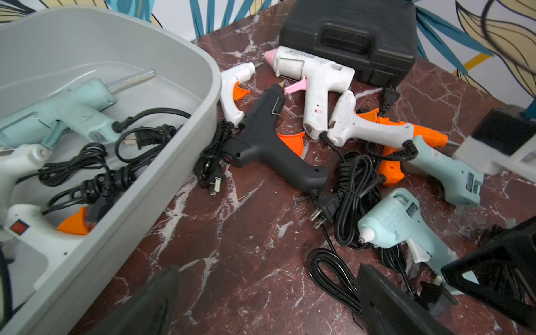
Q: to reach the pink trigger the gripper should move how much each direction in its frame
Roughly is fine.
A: right 5 cm, up 6 cm, forward 28 cm
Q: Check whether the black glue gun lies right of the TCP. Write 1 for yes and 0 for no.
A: 0
